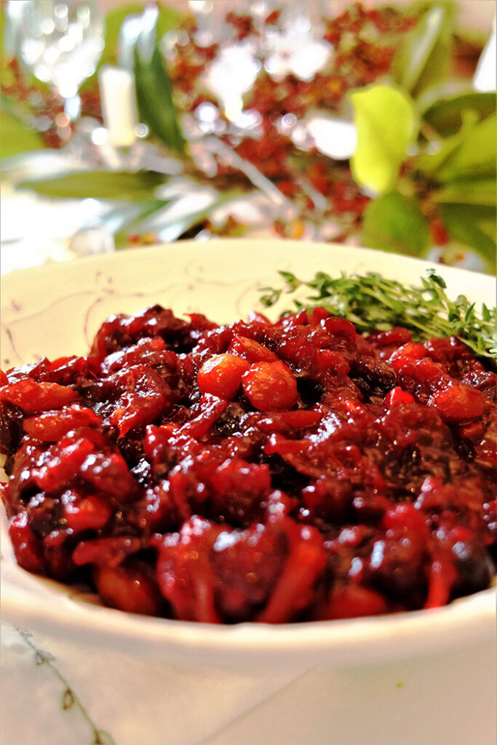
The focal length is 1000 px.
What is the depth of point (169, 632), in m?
0.392
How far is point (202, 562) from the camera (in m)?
0.405
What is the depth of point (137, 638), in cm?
39.2
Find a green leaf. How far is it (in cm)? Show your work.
Pixel: (99, 185)
Edge pixels: (17, 185), (163, 182)
Apparent span = √((163 - 17)² + (185 - 182)²) = 146 px
Actual span ≈ 10.7 cm
Distance from the camera = focal length · actual span / apparent span = 1000 · 10.7 / 146 = 73.3 cm
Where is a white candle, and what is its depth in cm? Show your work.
Pixel: (118, 104)
Edge pixels: (113, 67), (124, 145)
Apparent span = √((124 - 113)² + (145 - 67)²) = 79 px
Actual span ≈ 5.9 cm
Distance from the camera = focal length · actual span / apparent span = 1000 · 5.9 / 79 = 74.7 cm
